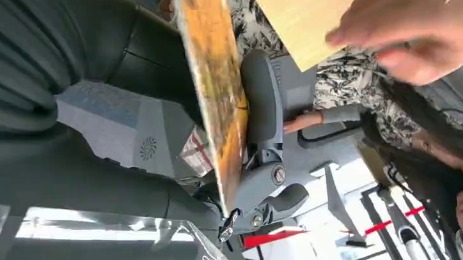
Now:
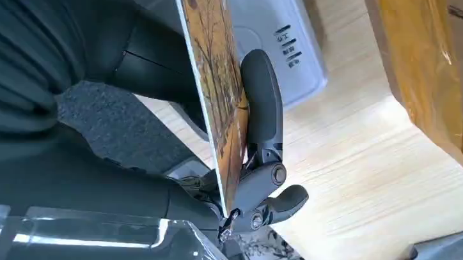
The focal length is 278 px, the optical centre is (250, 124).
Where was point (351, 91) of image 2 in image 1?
out of view
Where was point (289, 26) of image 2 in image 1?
out of view
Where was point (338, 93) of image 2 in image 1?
out of view
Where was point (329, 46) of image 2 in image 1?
out of view
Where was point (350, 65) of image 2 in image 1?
out of view
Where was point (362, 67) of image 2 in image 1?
out of view
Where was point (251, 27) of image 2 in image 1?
out of view
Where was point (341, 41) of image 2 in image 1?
out of view
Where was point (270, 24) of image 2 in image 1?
out of view
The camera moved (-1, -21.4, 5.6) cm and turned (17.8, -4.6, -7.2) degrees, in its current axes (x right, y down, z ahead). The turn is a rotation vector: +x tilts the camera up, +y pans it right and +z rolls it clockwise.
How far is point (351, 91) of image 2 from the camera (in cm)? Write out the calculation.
In image 1: out of view, so can't triangulate
Depth by eye ≈ 20.0 cm
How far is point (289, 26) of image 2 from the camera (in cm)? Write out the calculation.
In image 1: out of view, so can't triangulate
Depth by eye ≈ 13.8 cm
